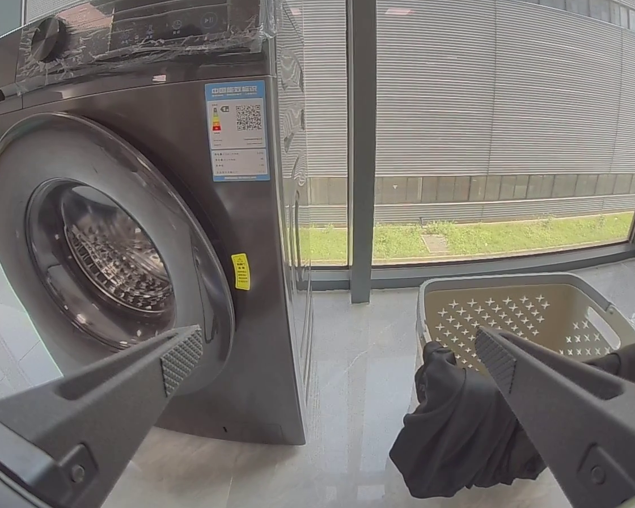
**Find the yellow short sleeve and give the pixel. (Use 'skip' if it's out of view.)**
skip

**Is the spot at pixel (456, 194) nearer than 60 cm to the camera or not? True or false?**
False

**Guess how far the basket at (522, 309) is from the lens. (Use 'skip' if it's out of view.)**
About 56.5 cm

